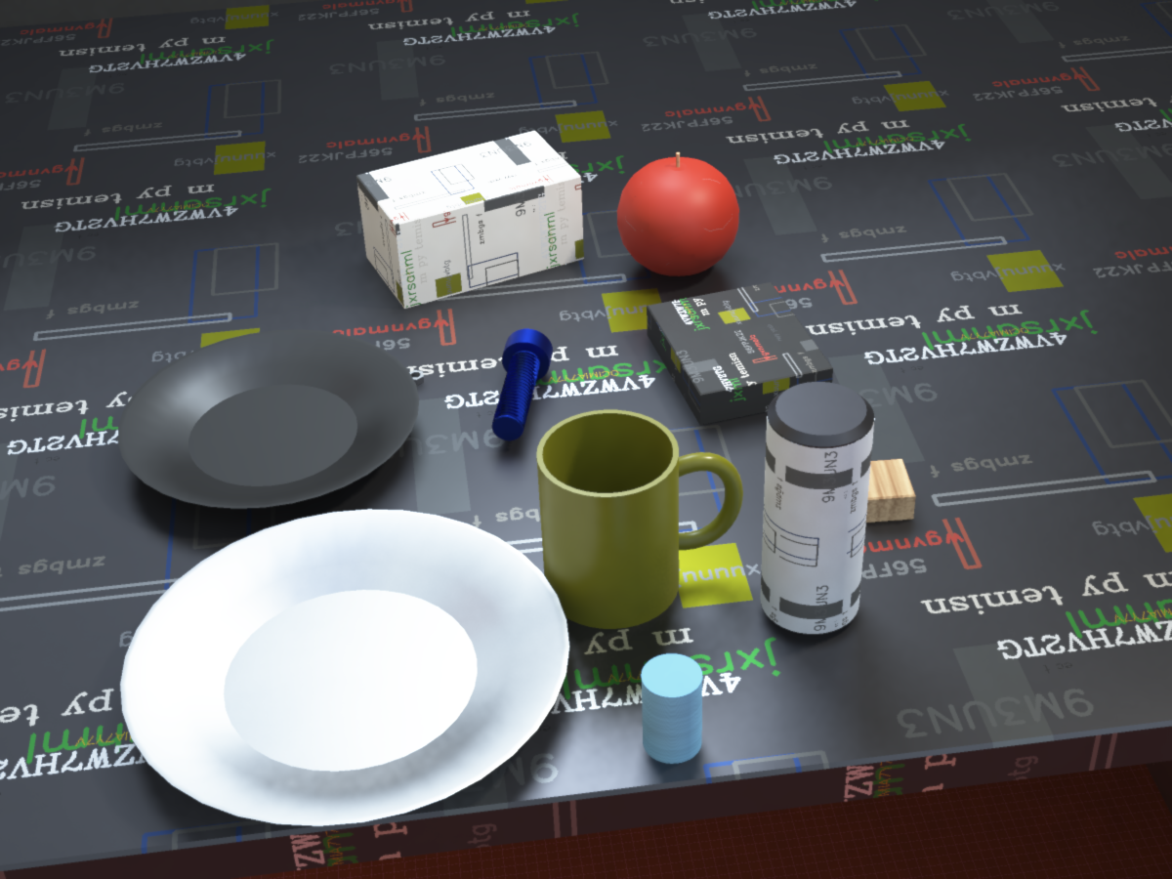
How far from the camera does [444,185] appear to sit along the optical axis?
120.2 cm

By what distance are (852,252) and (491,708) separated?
0.50 meters

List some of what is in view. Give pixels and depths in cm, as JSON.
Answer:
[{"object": "mug", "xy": [624, 532], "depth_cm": 90.5}, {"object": "bolt", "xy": [521, 380], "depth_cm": 109.0}]

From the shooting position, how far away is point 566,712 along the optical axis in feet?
2.94

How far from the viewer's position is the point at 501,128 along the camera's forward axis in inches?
55.55

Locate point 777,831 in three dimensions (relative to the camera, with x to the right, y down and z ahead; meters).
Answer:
(0.195, 0.399, 1.787)

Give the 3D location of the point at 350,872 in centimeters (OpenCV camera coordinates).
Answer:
(-23.7, 43.5, 176.4)

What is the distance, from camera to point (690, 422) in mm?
1090

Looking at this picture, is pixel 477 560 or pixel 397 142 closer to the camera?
pixel 477 560

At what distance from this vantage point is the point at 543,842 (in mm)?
1786

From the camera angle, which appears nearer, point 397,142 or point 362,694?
point 362,694

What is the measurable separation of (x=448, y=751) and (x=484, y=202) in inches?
17.58

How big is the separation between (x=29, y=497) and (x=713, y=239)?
0.47 meters

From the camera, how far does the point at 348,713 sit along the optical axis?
2.941ft

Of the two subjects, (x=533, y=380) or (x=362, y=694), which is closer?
(x=362, y=694)

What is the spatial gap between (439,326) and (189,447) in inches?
7.72

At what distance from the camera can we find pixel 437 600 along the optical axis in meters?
0.96

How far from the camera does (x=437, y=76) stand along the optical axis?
149.0 cm
